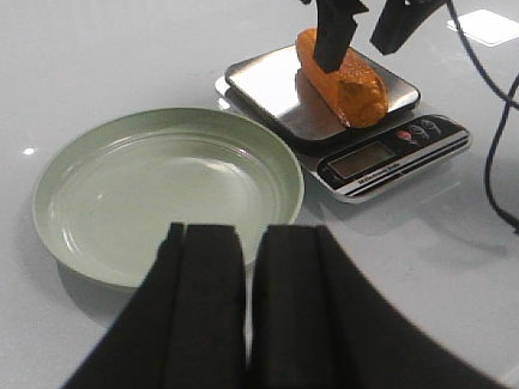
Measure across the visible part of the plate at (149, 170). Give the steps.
Real span ≈ 19.5 cm
Edge pixels: (35, 221), (299, 166)
Span in pixels = sqrt((299 - 35)^2 + (221 - 166)^2) = 270 px
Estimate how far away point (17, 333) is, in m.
0.368
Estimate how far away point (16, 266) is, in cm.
41.0
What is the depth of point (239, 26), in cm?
71.3
